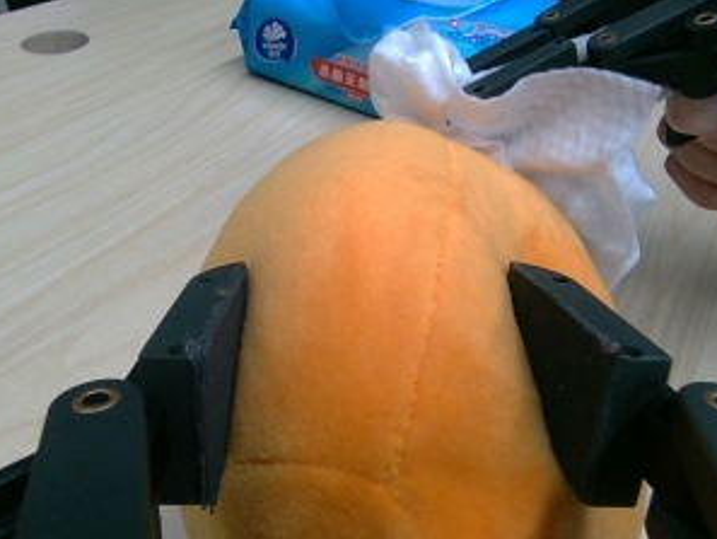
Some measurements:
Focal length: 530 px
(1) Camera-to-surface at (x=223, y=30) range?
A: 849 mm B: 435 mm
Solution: B
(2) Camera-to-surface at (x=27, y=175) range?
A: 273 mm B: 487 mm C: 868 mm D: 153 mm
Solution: A
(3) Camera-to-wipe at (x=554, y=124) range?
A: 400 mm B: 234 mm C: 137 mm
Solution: C
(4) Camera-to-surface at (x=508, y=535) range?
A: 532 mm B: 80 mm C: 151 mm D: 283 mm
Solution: B
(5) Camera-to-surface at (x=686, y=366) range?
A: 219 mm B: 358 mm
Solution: A
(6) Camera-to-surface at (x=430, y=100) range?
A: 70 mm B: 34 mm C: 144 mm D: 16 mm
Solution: C
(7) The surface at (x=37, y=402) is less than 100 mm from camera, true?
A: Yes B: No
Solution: B
